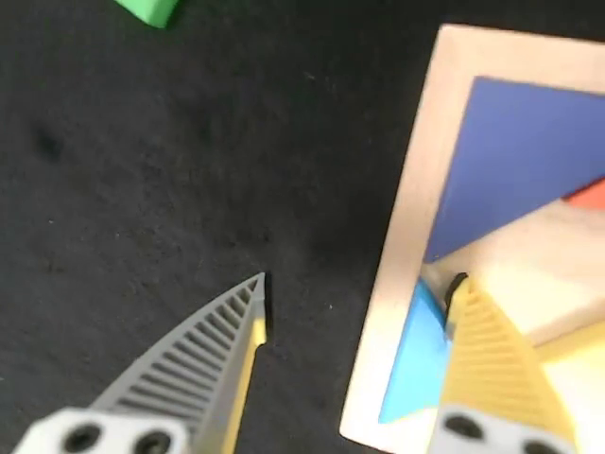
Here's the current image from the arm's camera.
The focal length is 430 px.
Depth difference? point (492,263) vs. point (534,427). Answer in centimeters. 3.6 cm.
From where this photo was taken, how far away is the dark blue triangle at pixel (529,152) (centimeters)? 10.0 cm.
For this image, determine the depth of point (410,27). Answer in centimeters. 10.1 cm.
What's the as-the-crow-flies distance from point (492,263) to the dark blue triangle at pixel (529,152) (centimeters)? 2.9 cm.
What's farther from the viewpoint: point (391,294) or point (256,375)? Point (256,375).
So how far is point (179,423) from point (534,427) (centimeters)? 6.2 cm.
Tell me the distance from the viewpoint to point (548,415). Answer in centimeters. 7.8 cm.
